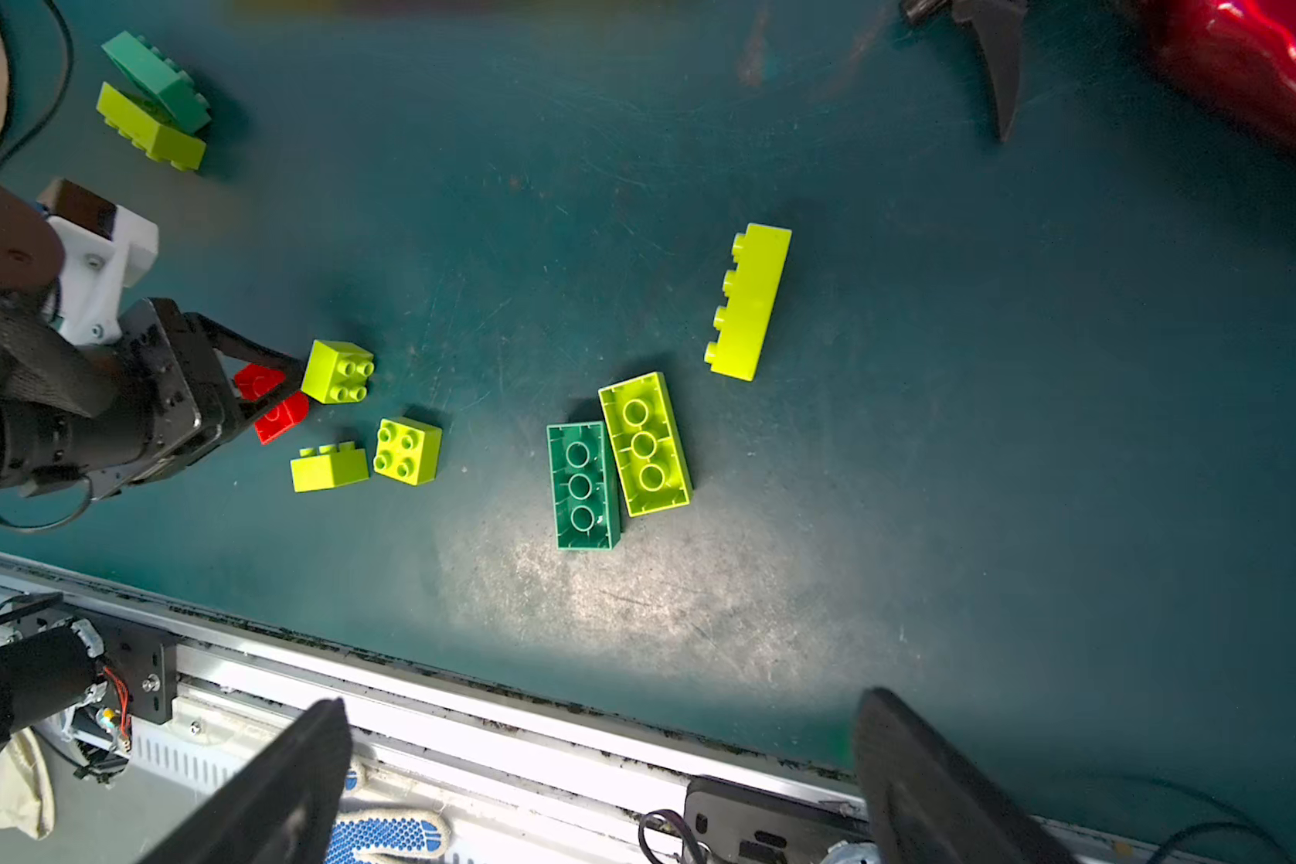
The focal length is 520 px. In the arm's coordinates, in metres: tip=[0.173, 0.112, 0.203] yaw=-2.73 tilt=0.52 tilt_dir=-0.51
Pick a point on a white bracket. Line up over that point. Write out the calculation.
White bracket: at (107, 257)
Where the gripper would land: (696, 508)
Error right in the image ≈ -0.276 m
Error up in the image ≈ 0.122 m
Image right, in the arm's axes = (cos(yaw), sin(yaw)) = (cos(-2.73), sin(-2.73)) = (-0.916, -0.400)
Image up, in the arm's axes = (-sin(yaw), cos(yaw)) = (0.400, -0.916)
Move = error right * image right + error up * image up = -0.276 * (-0.916, -0.400) + 0.122 * (0.400, -0.916) = (0.302, -0.001) m
Goal = tip + move = (0.173, 0.112) + (0.302, -0.001) = (0.475, 0.111) m
Distance to move = sqrt(0.302^2 + (-0.001)^2) = 0.302 m
Lined up already (within 0.02 m)? 0.302 >= 0.02, so no
